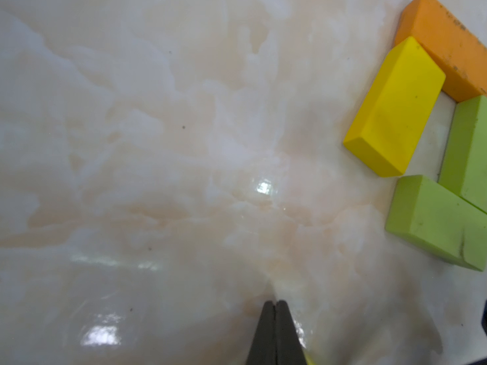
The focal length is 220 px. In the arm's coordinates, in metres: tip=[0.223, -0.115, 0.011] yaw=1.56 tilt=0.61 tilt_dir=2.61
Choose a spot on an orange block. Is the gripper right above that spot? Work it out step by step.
Orange block: pixel (476, 73)
Going straight down, the gripper lands at: (274, 311)
Gap right in the image ≈ 0.116 m
Gap up in the image ≈ 0.114 m
Image right, in the arm's axes = (cos(yaw), sin(yaw)) = (cos(1.56), sin(1.56)) = (0.011, 1.000)
Image up, in the arm's axes = (-sin(yaw), cos(yaw)) = (-1.000, 0.011)
Move = gap right * image right + gap up * image up = 0.116 * (0.011, 1.000) + 0.114 * (-1.000, 0.011) = (-0.113, 0.117) m
New position = tip + move = (0.223, -0.115) + (-0.113, 0.117) = (0.110, 0.002) m
Length of the move = sqrt((-0.113)^2 + 0.117^2) = 0.163 m
Lined up (within 0.02 m)? 0.163 >= 0.02, so no
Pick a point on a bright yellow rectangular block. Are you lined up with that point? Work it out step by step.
Bright yellow rectangular block: pixel (390, 120)
Going straight down, the gripper lands at: (274, 311)
Gap right in the image ≈ 0.052 m
Gap up in the image ≈ 0.081 m
Image right, in the arm's axes = (cos(yaw), sin(yaw)) = (cos(1.56), sin(1.56)) = (0.011, 1.000)
Image up, in the arm's axes = (-sin(yaw), cos(yaw)) = (-1.000, 0.011)
Move = gap right * image right + gap up * image up = 0.052 * (0.011, 1.000) + 0.081 * (-1.000, 0.011) = (-0.080, 0.053) m
New position = tip + move = (0.223, -0.115) + (-0.080, 0.053) = (0.143, -0.062) m
Length of the move = sqrt((-0.080)^2 + 0.053^2) = 0.096 m
Lined up (within 0.02 m)? 0.096 >= 0.02, so no
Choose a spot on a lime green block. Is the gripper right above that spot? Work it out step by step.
Lime green block: pixel (432, 217)
Going straight down, the gripper lands at: (274, 311)
Gap right in the image ≈ 0.078 m
Gap up in the image ≈ 0.038 m
Image right, in the arm's axes = (cos(yaw), sin(yaw)) = (cos(1.56), sin(1.56)) = (0.011, 1.000)
Image up, in the arm's axes = (-sin(yaw), cos(yaw)) = (-1.000, 0.011)
Move = gap right * image right + gap up * image up = 0.078 * (0.011, 1.000) + 0.038 * (-1.000, 0.011) = (-0.037, 0.078) m
New position = tip + move = (0.223, -0.115) + (-0.037, 0.078) = (0.186, -0.037) m
Length of the move = sqrt((-0.037)^2 + 0.078^2) = 0.086 m
Lined up (within 0.02 m)? 0.086 >= 0.02, so no
